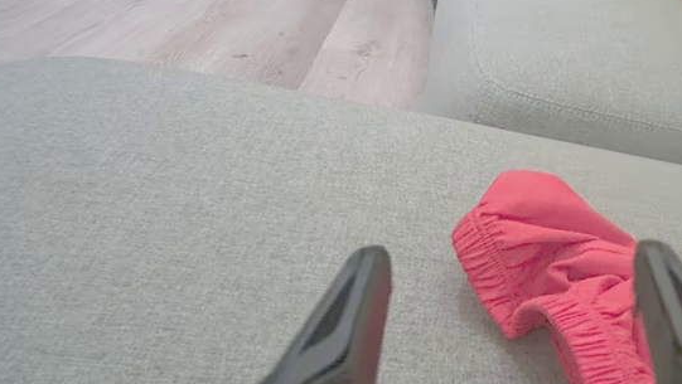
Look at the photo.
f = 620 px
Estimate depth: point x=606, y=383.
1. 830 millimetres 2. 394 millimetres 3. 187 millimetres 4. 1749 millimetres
3
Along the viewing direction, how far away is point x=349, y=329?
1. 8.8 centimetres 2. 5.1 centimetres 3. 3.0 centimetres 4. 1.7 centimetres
1
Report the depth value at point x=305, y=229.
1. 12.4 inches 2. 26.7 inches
1
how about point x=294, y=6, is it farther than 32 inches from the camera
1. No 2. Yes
2
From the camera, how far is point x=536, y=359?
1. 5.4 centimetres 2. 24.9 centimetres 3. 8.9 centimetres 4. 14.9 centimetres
2
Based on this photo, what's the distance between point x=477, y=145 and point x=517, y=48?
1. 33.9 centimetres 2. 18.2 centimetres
1
